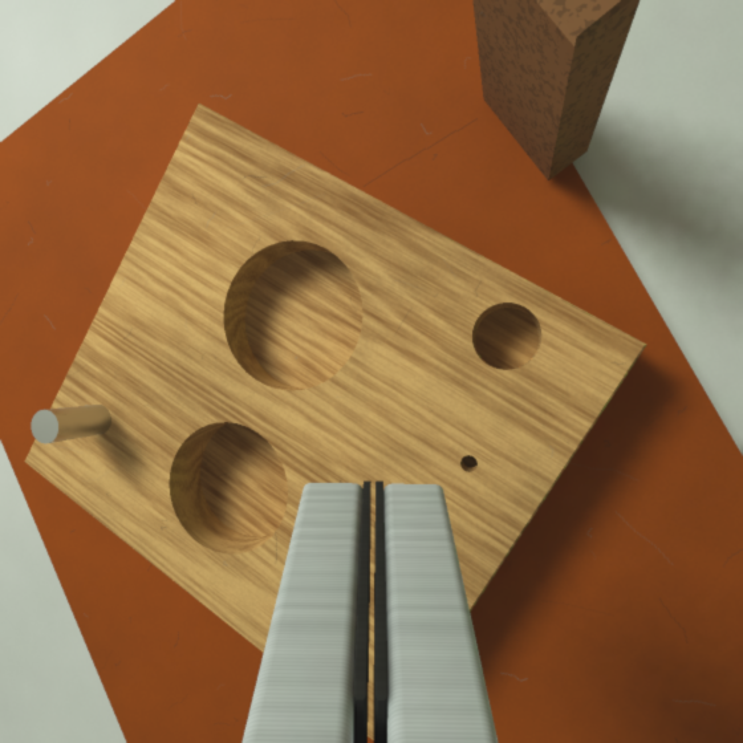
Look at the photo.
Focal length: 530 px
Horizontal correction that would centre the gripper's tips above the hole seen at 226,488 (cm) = 5.8
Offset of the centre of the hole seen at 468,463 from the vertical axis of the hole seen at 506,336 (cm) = 3.4
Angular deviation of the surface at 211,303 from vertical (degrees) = 90
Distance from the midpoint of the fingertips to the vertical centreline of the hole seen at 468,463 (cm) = 1.2
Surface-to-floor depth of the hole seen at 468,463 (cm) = 0.6
